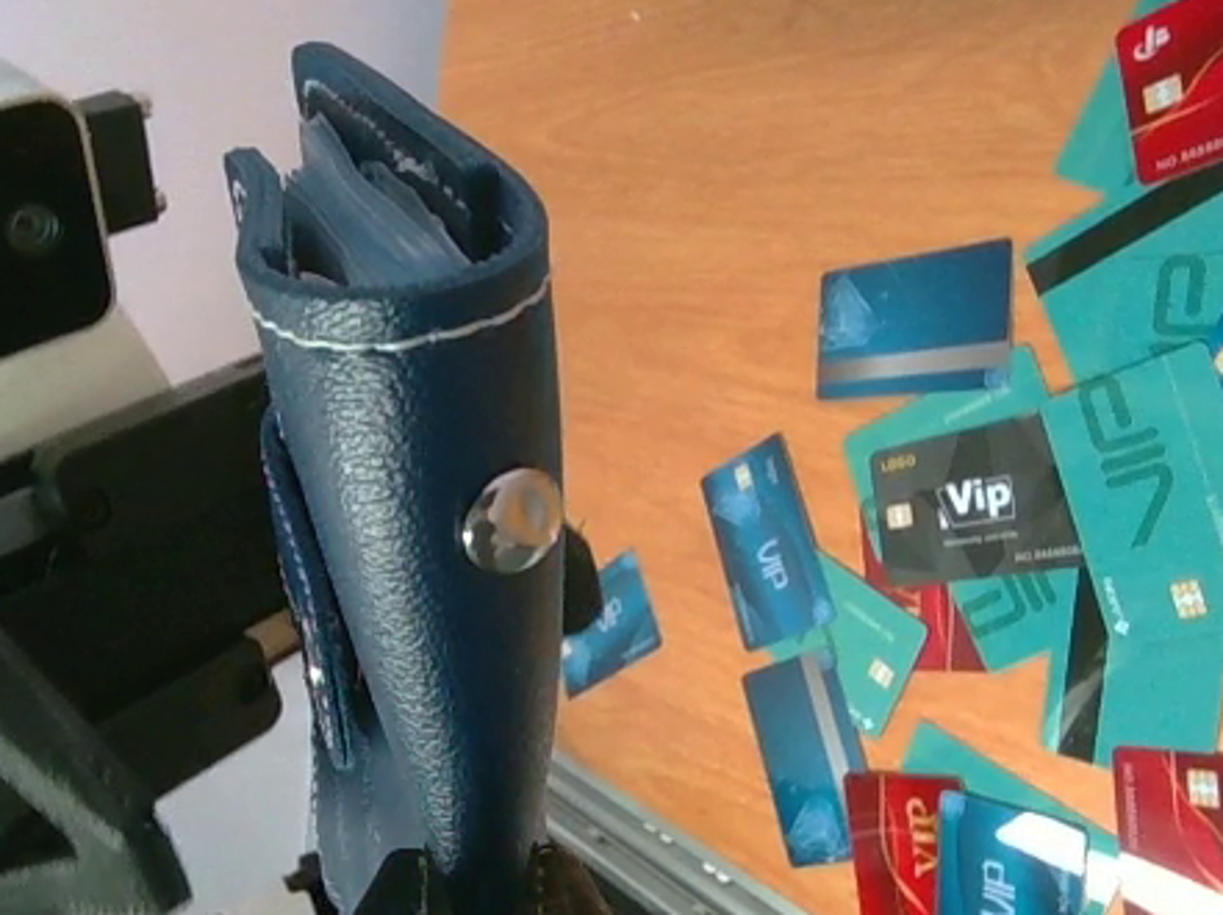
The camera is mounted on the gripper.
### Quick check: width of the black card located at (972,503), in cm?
7.0 cm

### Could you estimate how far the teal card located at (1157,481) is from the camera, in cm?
34.1 cm

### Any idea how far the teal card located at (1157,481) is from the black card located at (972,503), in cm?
6.5 cm

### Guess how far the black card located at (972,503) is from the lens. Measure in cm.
39.6 cm

